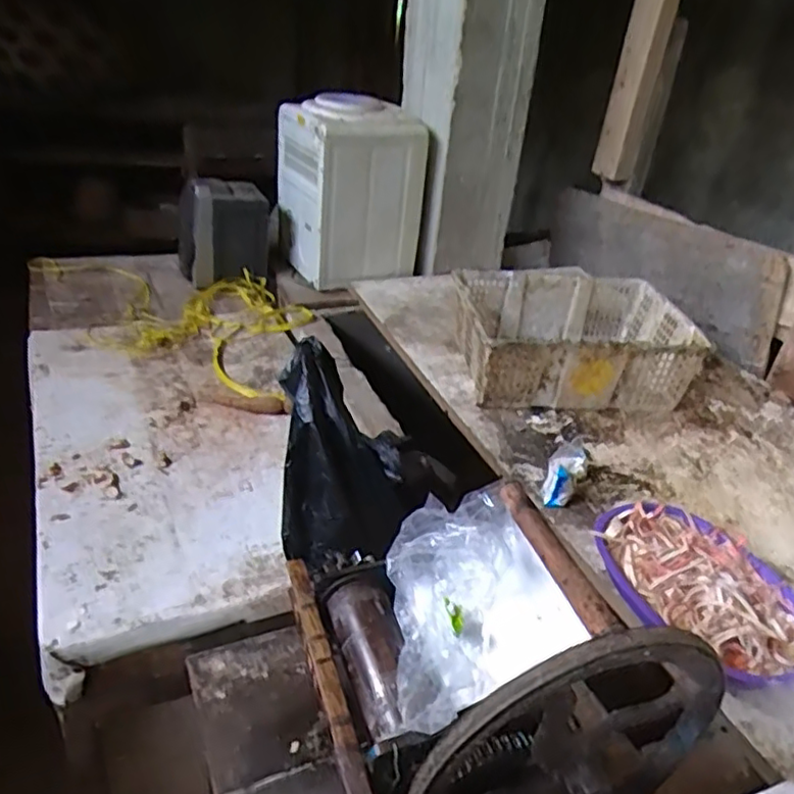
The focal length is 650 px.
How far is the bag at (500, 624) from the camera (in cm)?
55.1
